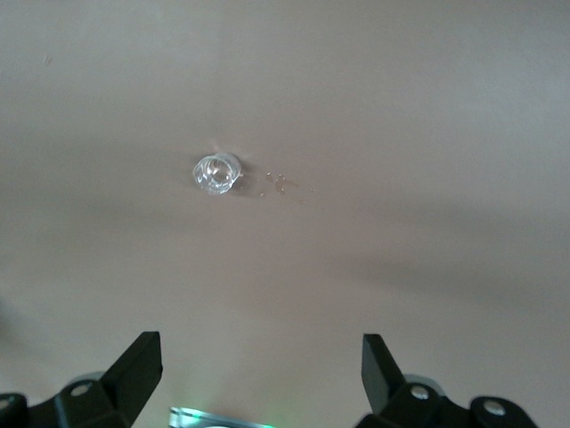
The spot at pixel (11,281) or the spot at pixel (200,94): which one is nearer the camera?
The spot at pixel (200,94).

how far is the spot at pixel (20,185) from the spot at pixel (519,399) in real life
33.3 in.

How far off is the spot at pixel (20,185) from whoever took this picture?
20.3 in.

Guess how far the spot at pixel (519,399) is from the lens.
21.5 in.

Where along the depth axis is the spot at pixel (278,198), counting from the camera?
19.1 in.

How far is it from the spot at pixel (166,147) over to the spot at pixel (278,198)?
6.8 in.

